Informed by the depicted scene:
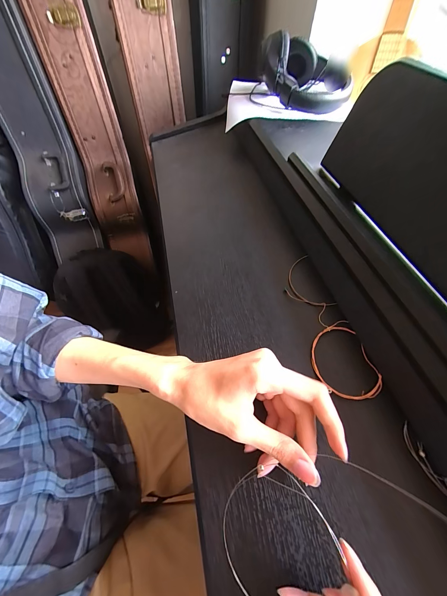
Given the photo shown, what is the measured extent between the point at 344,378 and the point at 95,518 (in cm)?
35.7

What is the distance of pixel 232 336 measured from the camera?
0.287m

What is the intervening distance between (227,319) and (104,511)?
305 millimetres

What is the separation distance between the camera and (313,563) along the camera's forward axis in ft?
0.588

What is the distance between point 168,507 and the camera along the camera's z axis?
0.371 m

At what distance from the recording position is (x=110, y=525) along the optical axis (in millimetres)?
312

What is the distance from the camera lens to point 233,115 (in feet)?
1.653

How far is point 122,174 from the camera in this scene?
34.15 inches

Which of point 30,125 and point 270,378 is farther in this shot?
point 30,125

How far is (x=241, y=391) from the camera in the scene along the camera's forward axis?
188 millimetres

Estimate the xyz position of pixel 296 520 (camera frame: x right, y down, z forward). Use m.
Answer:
(0.057, 0.176, 0.193)

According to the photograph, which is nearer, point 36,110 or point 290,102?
point 290,102

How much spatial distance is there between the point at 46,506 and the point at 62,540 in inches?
1.59

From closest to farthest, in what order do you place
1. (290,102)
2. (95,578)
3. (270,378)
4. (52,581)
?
(270,378) → (52,581) → (95,578) → (290,102)

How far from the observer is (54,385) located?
284 mm

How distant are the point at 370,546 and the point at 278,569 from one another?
0.070 m

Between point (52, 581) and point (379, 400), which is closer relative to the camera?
point (379, 400)

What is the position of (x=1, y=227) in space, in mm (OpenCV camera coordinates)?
(-744, -236, 820)

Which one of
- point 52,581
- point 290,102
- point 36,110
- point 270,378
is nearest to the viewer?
point 270,378

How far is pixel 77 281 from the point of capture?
0.852 metres

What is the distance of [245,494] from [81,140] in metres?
1.044

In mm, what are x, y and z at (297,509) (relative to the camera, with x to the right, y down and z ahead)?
(60, 170, 197)

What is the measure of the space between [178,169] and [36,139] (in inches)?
22.81
